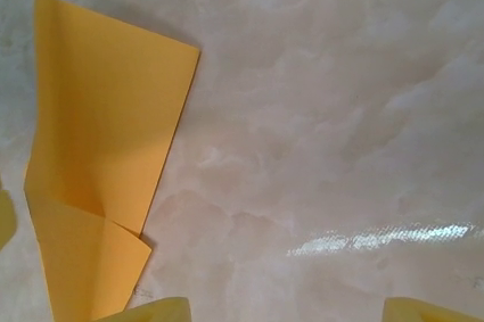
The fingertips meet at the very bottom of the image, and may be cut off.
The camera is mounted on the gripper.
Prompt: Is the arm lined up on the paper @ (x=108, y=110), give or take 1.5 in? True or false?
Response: False.

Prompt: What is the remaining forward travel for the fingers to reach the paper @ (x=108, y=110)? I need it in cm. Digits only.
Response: 14.5

